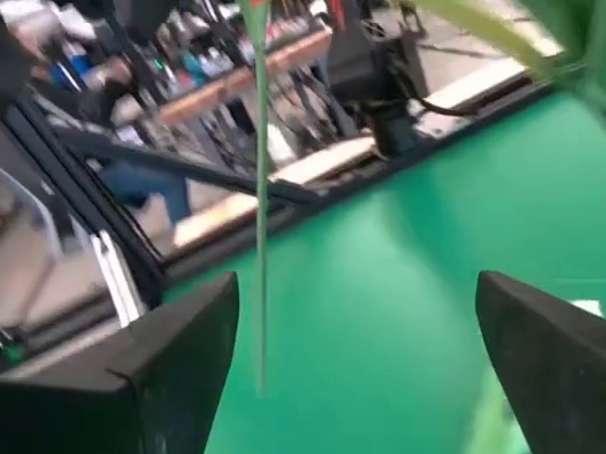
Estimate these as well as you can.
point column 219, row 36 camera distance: 1.911 m.
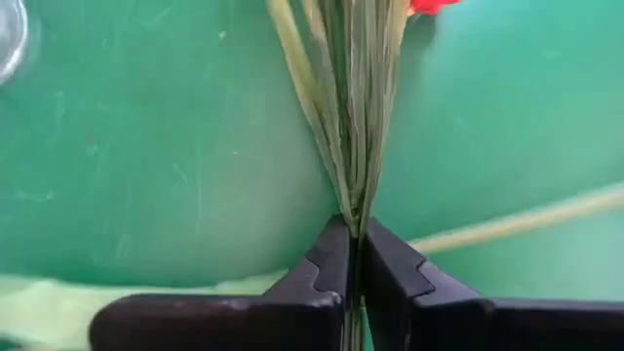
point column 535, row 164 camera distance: 0.123 m.
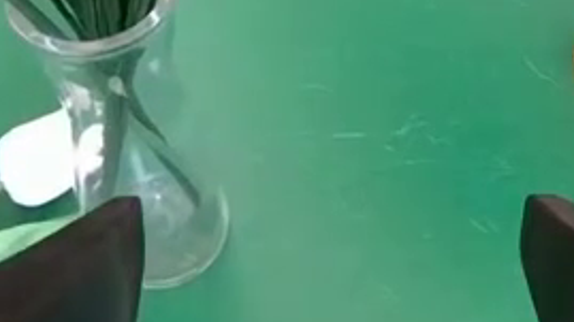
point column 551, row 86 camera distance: 0.351 m.
